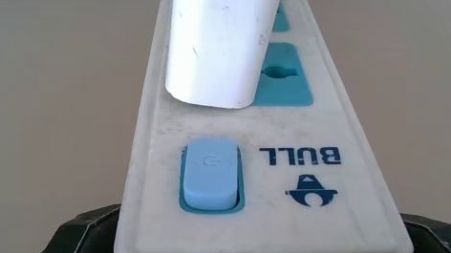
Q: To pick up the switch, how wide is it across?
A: 1.1 cm
